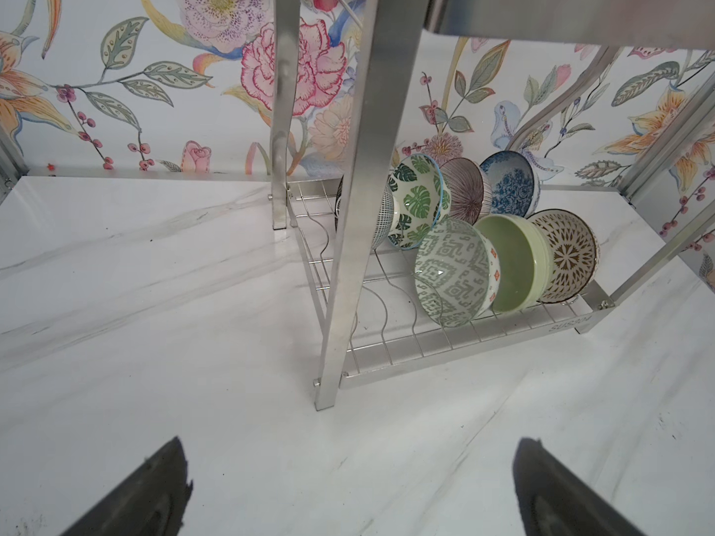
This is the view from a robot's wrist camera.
In this picture, how far from the camera is the green bowl seen at (518,270)? Reply in plain English.
About 38.4 cm.
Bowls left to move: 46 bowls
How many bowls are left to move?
46 bowls
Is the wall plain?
No, it has a floral pattern.
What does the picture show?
Several patterned bowls and a plain green one sit in a metal rack on a white marble-look surface.
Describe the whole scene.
A metal rack holding colourful bowls stands on a white surface with grey veining. Behind it is a wall covered in a bright floral pattern with flowers, leaves and berries. Two dark gripper fingers show at the bottom edge.
Tell me if point (470,161) is beyond 98 cm from the camera.
no
